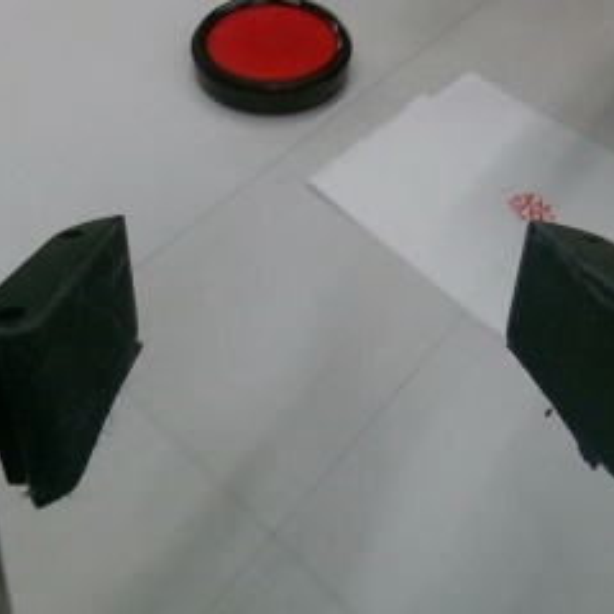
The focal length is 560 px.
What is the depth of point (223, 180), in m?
0.21
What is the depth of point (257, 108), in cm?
22.6
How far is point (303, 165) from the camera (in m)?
0.22
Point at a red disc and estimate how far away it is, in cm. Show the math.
Pixel: (272, 42)
Edges: (208, 42), (338, 42)
Span in pixels = 338 - 208 = 130 px
Real span ≈ 5.6 cm
Depth = focal length · real span / span in pixels = 560 · 5.6 / 130 = 24.1 cm
